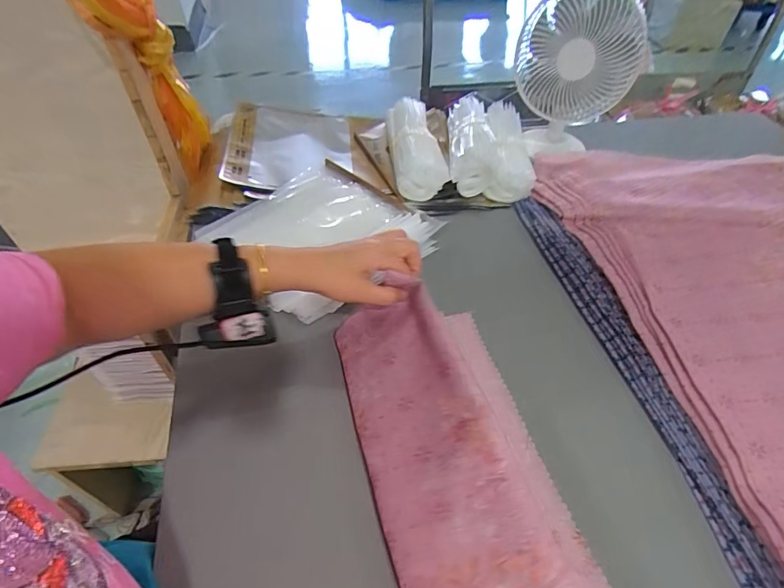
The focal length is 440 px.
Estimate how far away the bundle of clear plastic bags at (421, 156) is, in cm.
74.8
